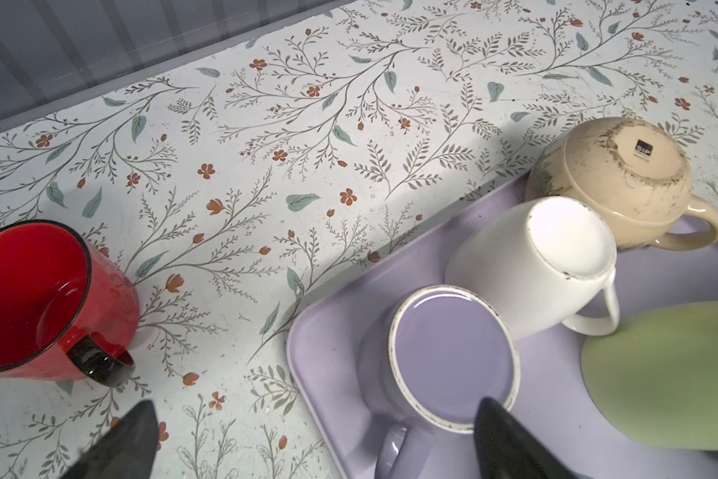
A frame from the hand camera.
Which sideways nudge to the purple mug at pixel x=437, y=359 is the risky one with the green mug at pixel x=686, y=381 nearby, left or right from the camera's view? right
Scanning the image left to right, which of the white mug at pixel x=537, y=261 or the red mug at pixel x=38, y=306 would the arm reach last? the white mug
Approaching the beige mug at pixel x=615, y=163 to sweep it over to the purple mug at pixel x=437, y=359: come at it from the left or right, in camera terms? right
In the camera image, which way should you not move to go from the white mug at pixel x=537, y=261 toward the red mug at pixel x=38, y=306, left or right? right
